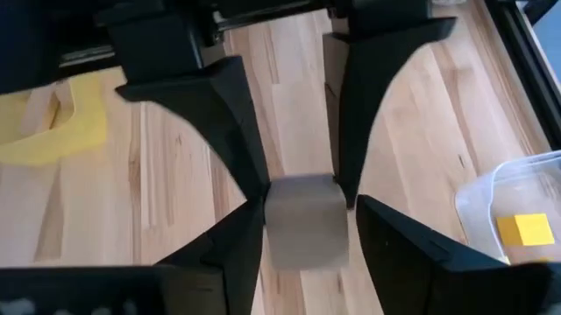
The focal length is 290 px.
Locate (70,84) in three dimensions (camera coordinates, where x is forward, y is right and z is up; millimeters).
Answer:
(321, -245, 84)

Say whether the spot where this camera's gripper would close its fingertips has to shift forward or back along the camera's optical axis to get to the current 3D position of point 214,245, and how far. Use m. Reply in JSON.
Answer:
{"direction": "back", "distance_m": 0.041}

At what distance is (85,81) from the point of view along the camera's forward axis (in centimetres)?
35.8

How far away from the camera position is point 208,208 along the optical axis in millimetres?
337

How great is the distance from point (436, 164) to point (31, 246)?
1.606ft

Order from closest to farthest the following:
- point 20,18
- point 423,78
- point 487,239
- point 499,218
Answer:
point 20,18 < point 487,239 < point 499,218 < point 423,78

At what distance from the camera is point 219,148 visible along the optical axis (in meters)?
0.10

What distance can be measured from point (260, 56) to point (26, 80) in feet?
1.10

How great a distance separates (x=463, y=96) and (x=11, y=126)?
58.5cm

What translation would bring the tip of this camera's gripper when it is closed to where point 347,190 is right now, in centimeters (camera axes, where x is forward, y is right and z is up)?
(0.6, 1.4, 0.6)

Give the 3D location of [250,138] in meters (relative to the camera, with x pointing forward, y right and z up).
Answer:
(0.105, -0.013, 0.007)

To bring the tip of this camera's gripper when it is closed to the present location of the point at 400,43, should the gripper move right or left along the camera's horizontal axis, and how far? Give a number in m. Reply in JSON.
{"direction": "right", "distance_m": 0.024}

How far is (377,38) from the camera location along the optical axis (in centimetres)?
8.4

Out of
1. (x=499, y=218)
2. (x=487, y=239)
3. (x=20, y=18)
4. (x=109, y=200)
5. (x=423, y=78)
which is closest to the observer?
(x=20, y=18)

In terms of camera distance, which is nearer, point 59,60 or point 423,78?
point 59,60

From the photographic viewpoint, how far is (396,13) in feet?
0.27

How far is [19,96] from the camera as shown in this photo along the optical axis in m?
0.38

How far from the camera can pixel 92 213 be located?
340mm

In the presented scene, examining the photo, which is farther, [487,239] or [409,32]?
[487,239]

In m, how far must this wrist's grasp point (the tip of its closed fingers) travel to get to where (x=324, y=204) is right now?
0.004

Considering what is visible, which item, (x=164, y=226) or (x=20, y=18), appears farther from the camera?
(x=164, y=226)

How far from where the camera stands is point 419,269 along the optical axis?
0.06 meters

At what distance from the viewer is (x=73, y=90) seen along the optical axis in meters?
0.32

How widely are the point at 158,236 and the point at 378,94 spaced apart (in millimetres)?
315

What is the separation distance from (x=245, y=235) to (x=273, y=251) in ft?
0.14

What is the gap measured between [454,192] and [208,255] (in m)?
0.34

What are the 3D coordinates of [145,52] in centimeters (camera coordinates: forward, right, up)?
(8.2, -4.0, 3.0)
